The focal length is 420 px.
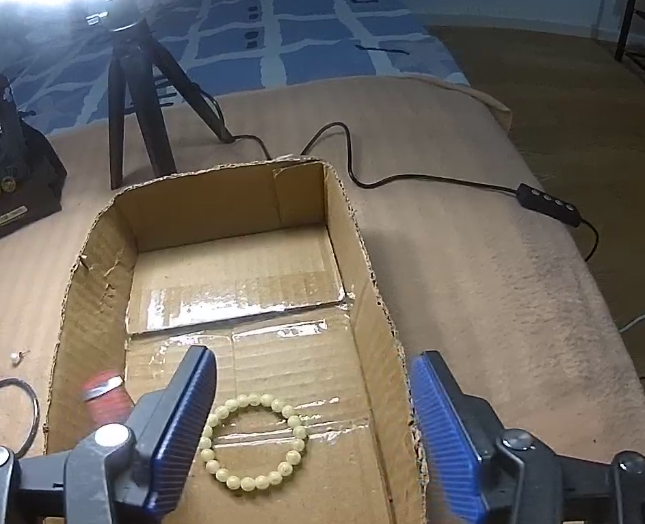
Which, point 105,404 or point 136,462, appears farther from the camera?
point 105,404

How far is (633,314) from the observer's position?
62.6 centimetres

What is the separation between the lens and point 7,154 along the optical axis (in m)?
0.316

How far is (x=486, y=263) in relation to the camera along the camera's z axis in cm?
30.5

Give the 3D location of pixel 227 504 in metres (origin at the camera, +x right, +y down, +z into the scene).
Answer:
(-0.051, 0.134, 0.201)

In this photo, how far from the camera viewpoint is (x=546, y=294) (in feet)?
0.933

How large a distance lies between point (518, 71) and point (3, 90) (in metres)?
1.426

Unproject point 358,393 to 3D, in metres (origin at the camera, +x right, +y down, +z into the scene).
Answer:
(0.022, 0.078, 0.243)

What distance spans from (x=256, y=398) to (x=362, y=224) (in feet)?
0.537

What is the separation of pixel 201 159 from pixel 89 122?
0.244m

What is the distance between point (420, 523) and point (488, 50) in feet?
5.130

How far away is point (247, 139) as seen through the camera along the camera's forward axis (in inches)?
16.70

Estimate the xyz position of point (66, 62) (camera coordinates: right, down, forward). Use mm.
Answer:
(-537, -416, 693)

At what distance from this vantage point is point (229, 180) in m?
0.294

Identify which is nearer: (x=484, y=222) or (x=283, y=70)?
(x=484, y=222)

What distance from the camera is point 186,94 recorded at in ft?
1.161

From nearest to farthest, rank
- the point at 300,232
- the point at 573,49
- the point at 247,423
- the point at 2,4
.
the point at 247,423, the point at 300,232, the point at 2,4, the point at 573,49

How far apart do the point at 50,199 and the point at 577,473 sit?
1.497ft

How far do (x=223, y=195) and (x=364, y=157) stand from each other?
0.153 metres

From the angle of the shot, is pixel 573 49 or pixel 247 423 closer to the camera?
pixel 247 423

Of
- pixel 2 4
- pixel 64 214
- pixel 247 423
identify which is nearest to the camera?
pixel 247 423

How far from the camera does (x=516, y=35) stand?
142.2 cm

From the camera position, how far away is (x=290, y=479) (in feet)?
0.687
